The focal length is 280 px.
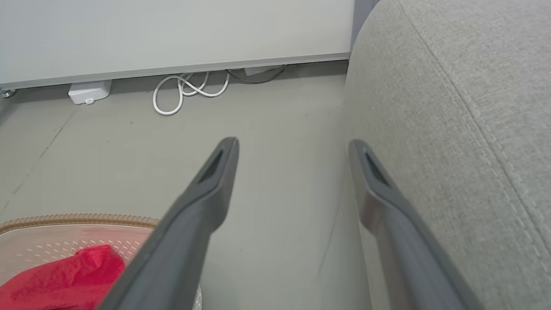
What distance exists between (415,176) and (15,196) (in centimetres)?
74.8

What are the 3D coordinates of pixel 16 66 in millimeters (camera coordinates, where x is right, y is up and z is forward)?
(-636, 216, 684)

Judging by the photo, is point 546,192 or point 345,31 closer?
point 546,192

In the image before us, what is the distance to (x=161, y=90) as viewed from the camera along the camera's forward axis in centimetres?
76.2

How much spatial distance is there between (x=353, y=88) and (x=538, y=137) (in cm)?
23.1

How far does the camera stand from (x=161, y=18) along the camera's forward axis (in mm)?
596

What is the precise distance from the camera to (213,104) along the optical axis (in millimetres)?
709

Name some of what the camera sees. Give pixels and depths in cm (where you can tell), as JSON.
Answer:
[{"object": "dark cord", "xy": [253, 81]}, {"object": "small white box", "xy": [87, 92], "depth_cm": 75.1}, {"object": "white cord", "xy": [183, 92]}, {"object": "short grey post", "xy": [364, 8]}]

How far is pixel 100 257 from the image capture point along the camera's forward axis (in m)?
0.385

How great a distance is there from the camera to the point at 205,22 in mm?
604

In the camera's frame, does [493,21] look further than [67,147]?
No

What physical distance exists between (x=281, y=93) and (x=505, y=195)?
61.6 centimetres

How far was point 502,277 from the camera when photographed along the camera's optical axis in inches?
4.75

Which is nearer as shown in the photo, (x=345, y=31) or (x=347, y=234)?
(x=347, y=234)

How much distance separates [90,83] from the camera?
29.77 inches

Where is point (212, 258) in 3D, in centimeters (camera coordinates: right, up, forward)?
(-10.1, -16.5, 46.9)

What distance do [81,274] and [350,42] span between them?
2.140 ft

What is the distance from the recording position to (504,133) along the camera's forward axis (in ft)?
0.467
